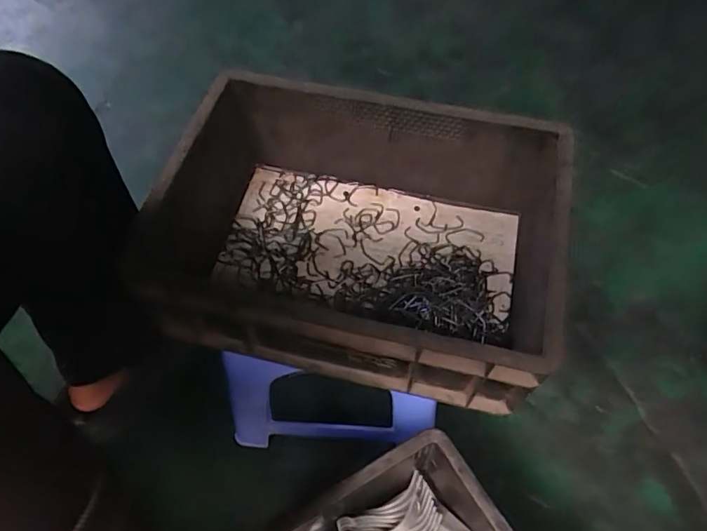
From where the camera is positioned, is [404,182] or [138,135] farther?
[138,135]

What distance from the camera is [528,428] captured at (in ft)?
2.284

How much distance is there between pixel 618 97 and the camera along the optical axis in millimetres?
1051

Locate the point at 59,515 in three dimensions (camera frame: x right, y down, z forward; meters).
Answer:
(-0.110, 0.093, 0.187)

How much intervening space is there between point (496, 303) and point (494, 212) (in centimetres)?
11.3

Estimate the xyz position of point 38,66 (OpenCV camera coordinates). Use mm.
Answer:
(-233, -146, 392)

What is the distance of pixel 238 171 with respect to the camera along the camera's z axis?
57.8 centimetres

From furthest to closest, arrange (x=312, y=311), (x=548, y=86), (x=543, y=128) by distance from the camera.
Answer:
1. (x=548, y=86)
2. (x=543, y=128)
3. (x=312, y=311)

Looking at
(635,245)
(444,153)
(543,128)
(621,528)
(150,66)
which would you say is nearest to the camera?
(543,128)

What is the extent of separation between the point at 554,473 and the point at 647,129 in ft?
2.184

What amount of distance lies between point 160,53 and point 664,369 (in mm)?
1178

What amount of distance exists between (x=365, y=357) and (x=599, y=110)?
0.875 metres

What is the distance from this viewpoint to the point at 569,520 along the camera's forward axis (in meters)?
0.625

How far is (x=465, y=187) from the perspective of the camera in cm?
55.3

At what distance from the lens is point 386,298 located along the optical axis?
0.501m

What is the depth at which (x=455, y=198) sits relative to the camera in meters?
0.566

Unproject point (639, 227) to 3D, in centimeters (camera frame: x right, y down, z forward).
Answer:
(47.3, -6.1, 87.1)

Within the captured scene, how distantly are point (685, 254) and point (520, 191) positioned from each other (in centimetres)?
46.4

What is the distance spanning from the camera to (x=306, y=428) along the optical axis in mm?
636

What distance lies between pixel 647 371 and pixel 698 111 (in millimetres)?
519

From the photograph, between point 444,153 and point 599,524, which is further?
point 599,524

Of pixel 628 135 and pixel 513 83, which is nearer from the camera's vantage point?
pixel 628 135

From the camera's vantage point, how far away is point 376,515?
0.481 metres
